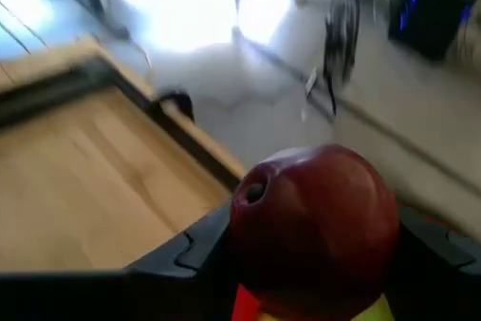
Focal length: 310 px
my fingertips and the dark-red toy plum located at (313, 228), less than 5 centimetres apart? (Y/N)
Y.
